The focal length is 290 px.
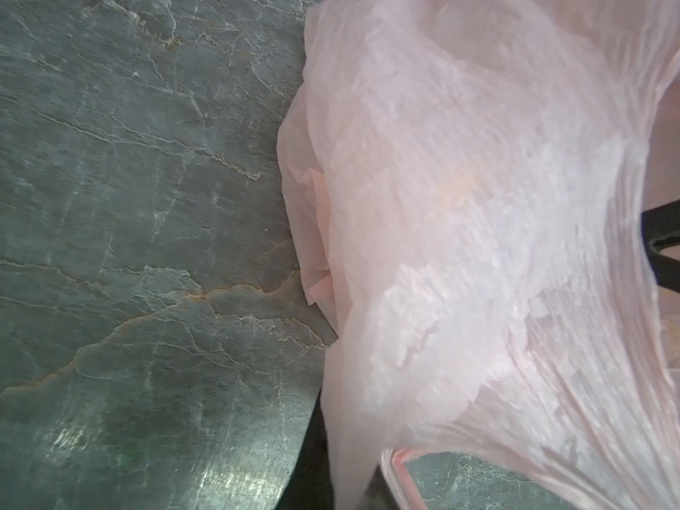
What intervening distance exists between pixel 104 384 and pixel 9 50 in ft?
0.470

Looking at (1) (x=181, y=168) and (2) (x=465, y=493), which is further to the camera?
(2) (x=465, y=493)

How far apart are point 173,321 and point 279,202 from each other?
7.8cm

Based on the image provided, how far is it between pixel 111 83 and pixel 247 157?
70 mm

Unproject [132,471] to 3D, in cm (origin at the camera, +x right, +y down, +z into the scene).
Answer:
(-8.6, 8.4, 12.2)

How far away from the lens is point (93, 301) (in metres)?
0.123

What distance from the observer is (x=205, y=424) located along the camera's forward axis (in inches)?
5.31

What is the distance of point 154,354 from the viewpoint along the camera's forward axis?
130 mm

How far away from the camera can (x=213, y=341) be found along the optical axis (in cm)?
14.1

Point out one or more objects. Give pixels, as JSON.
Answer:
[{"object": "bag", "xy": [482, 221]}]

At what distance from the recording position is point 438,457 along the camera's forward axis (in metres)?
0.185

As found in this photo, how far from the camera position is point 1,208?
114mm

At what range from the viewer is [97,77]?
134 millimetres

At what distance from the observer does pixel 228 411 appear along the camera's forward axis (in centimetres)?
14.0

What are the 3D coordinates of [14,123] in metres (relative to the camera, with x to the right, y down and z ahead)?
(-0.140, -0.053, 0.119)

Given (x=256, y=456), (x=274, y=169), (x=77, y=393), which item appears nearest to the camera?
(x=77, y=393)

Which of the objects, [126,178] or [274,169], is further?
[274,169]

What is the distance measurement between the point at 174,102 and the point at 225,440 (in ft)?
0.529
